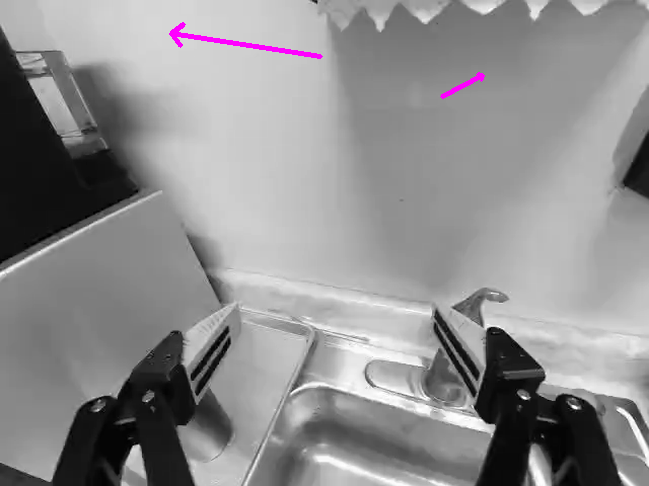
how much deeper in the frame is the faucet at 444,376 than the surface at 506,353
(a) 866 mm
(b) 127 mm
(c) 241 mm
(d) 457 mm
(c) 241 mm
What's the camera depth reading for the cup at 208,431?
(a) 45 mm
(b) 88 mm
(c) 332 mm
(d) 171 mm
(c) 332 mm
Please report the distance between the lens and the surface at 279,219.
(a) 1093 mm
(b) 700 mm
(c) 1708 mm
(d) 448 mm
(d) 448 mm
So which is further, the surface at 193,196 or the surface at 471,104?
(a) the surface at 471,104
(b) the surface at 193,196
(b) the surface at 193,196
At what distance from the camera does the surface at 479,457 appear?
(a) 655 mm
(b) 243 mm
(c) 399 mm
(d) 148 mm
(c) 399 mm
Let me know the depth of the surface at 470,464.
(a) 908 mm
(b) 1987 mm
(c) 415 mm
(c) 415 mm
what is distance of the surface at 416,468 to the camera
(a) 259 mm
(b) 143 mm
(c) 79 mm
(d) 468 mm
(d) 468 mm
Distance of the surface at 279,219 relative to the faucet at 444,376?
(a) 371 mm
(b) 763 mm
(a) 371 mm
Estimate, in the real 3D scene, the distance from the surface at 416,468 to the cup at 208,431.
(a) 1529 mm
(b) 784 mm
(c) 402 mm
(c) 402 mm
